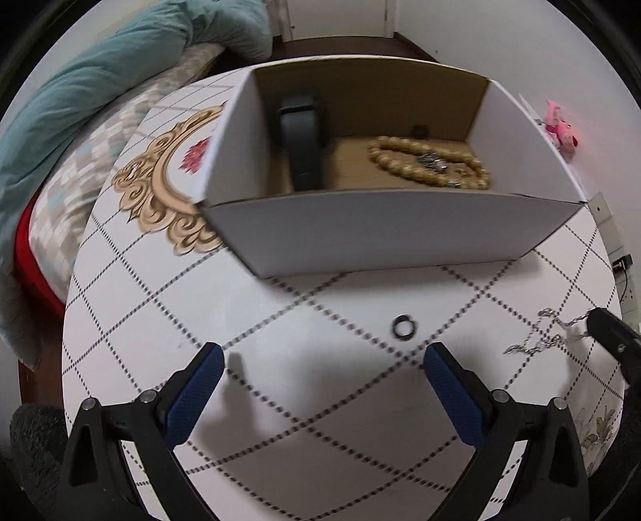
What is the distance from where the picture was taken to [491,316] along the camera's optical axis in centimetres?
12.1

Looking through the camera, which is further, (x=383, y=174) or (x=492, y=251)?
(x=383, y=174)

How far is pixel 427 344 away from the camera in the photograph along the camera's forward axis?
0.119 metres

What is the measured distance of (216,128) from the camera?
0.088 meters

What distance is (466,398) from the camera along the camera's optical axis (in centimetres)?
6.6

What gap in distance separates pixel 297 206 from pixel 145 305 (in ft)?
0.447

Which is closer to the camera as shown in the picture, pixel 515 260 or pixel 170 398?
pixel 170 398

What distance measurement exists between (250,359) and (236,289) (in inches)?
1.62

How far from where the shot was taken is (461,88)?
0.402 feet

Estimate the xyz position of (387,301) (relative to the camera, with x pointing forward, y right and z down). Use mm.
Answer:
(129, 35, 16)

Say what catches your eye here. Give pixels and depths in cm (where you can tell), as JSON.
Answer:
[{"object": "beaded bracelet", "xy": [429, 164]}, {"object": "black strap", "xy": [303, 148], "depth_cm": 12.2}, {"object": "small dark ring", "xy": [404, 326]}, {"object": "white cardboard box", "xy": [385, 229], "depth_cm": 9.3}]

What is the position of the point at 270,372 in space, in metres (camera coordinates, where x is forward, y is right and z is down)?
(0.119, -0.028, 0.052)

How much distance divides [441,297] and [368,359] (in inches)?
2.12

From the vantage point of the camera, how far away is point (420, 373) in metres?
0.114

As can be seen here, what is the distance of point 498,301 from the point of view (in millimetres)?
123

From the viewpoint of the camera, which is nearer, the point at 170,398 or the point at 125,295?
the point at 170,398

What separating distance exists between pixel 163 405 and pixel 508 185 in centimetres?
22.5

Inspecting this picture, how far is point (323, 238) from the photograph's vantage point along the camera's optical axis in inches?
3.89
